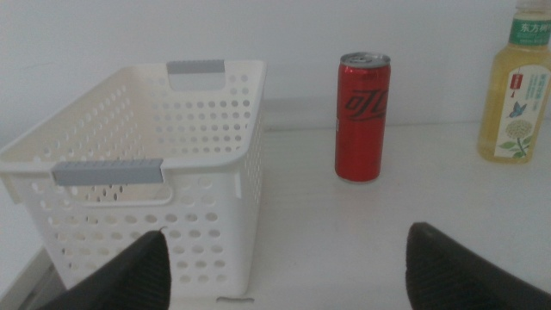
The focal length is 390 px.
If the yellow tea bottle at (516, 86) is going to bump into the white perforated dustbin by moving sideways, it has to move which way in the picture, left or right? left
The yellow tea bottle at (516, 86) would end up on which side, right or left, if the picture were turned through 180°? left
